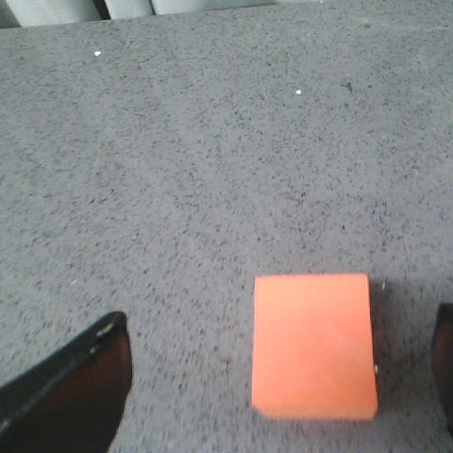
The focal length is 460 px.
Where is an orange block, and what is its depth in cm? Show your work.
Pixel: (313, 343)
Edge pixels: (314, 275), (314, 417)
Span in the image = 417 - 275 = 142 px
True span ≈ 6.8 cm
Distance = focal length × true span / span in the image = 460 × 6.8 / 142 = 22.0 cm
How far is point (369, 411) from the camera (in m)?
0.214
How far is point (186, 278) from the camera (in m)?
0.316
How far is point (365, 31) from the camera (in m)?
0.419
